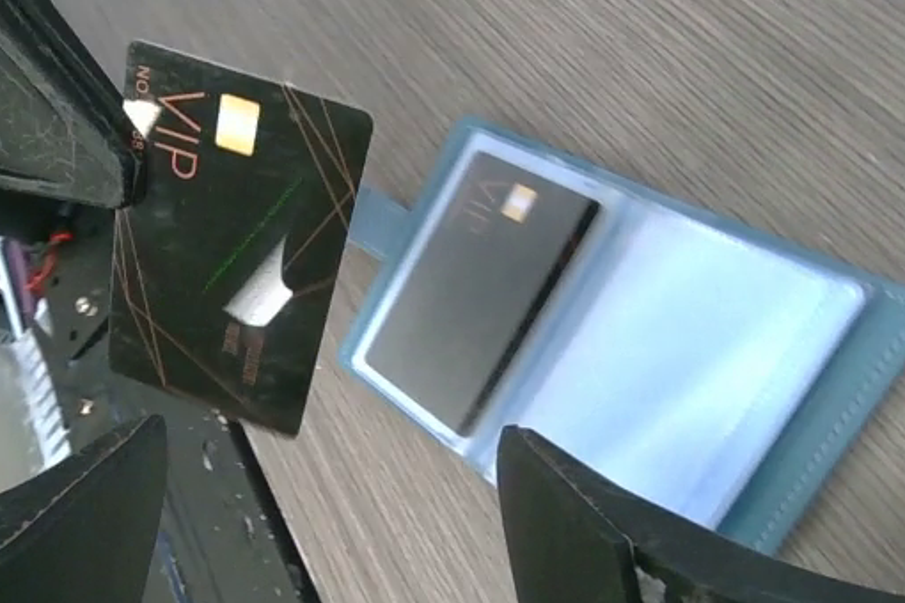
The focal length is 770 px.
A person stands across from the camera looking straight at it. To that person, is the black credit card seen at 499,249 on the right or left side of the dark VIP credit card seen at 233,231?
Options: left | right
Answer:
left
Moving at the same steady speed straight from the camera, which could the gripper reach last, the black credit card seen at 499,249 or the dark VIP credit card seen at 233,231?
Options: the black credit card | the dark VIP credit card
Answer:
the black credit card
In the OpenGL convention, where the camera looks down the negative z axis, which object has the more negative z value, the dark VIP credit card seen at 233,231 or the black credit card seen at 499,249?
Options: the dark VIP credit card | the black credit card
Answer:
the black credit card
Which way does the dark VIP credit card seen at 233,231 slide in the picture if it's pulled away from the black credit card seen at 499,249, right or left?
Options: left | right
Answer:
left
